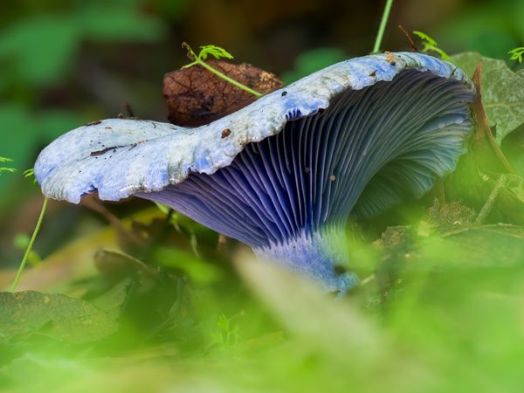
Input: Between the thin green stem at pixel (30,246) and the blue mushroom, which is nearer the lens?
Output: blue mushroom
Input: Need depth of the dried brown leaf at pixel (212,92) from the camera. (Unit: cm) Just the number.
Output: 29.5
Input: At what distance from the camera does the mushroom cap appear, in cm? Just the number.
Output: 22.0
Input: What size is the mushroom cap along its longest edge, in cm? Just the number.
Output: 8.5
